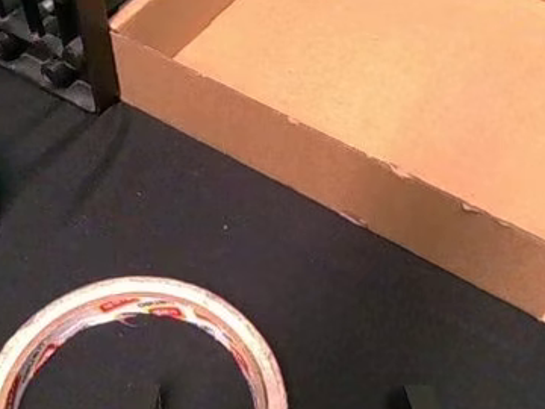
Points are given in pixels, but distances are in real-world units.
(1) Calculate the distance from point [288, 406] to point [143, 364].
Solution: about 2.0 in
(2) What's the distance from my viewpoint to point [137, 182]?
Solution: about 9.4 in
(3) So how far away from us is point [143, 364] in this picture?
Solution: about 7.7 in
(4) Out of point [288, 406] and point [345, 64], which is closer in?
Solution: point [288, 406]
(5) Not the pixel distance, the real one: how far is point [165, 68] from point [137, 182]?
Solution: about 1.8 in
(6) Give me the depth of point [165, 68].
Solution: about 9.1 in
